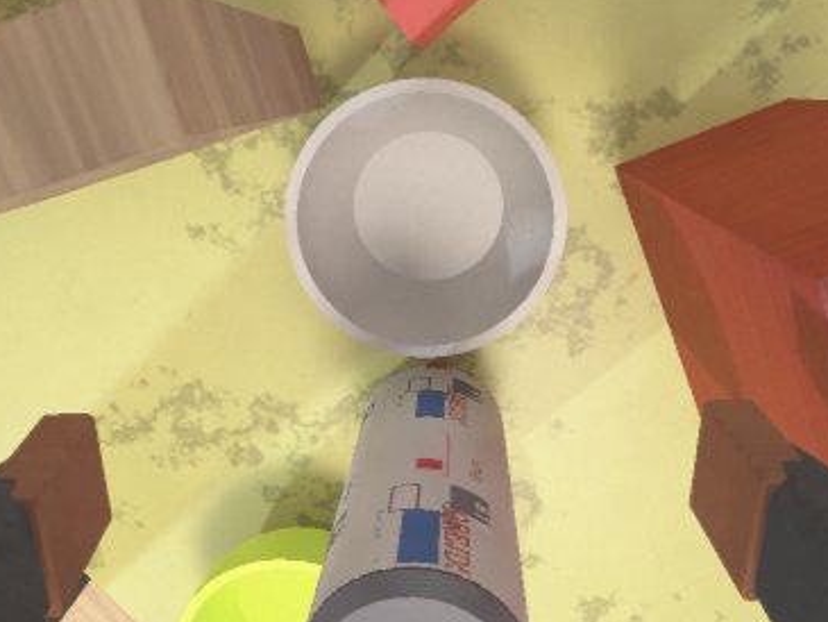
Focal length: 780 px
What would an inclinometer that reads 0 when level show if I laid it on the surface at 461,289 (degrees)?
around 59 degrees
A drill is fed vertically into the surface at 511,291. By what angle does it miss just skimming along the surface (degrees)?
around 19 degrees
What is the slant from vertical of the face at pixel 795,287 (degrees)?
around 0 degrees
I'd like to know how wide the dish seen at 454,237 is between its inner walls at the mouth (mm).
around 81 mm
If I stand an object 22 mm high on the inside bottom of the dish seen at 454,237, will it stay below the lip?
yes
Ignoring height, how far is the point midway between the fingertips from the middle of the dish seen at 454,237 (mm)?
around 16 mm
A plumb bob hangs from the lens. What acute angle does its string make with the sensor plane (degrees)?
around 73 degrees
